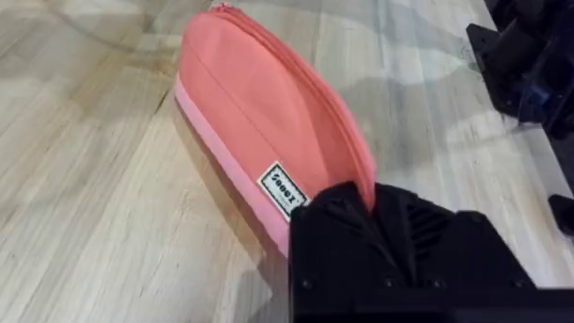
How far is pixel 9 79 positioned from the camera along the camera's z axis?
281 mm

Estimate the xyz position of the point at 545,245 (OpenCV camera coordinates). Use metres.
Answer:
(0.247, 0.080, 0.330)

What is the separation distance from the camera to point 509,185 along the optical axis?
368 millimetres

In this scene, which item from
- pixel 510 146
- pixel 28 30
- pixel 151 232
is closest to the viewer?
pixel 151 232

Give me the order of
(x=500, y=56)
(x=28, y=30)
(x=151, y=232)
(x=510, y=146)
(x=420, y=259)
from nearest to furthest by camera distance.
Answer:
(x=420, y=259), (x=151, y=232), (x=28, y=30), (x=510, y=146), (x=500, y=56)

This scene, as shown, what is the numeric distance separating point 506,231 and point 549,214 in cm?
7.0

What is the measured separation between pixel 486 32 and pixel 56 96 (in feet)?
1.97

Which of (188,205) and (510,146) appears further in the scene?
(510,146)

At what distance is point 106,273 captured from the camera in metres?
0.21

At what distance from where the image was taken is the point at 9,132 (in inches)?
9.98

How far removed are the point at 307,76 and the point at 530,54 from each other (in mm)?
405

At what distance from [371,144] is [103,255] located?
10.02 inches

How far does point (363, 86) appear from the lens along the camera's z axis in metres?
0.40

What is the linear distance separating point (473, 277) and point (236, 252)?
16.0cm

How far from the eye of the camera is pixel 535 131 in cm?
44.4

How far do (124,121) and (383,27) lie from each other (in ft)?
1.25

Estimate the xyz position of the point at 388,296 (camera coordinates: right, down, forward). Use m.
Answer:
(0.034, 0.046, 0.116)

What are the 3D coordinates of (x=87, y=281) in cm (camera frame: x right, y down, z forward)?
(-12.3, 7.4, 20.9)

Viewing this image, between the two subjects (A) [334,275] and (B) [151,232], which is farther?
(B) [151,232]

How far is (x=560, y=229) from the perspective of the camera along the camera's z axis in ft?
1.14

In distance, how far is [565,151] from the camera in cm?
43.2

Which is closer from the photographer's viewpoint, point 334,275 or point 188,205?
point 334,275

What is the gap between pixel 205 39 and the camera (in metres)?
0.23
